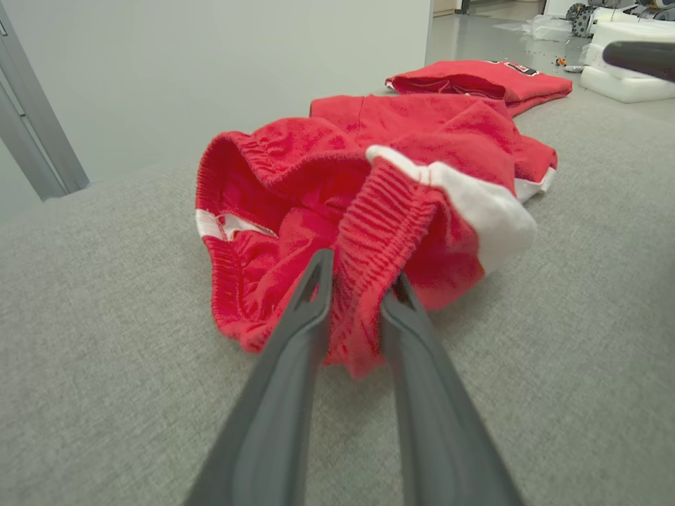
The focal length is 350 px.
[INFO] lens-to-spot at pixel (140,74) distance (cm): 54.6
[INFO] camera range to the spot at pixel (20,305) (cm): 18.6
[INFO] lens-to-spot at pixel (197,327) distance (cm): 17.0
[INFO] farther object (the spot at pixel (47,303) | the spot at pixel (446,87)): spot at pixel (446,87)
